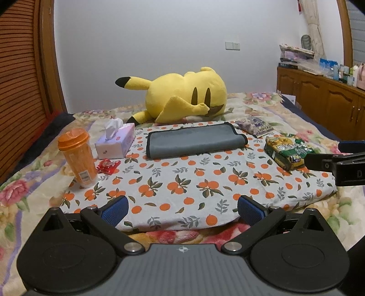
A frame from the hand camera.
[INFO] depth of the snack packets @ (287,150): 398 millimeters
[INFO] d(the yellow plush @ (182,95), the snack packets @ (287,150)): 495 millimeters
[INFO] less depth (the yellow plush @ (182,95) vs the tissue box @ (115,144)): the tissue box
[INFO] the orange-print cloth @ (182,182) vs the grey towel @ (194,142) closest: the orange-print cloth
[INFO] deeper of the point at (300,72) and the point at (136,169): the point at (300,72)
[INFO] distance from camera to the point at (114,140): 469 millimeters
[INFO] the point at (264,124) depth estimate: 595 millimeters
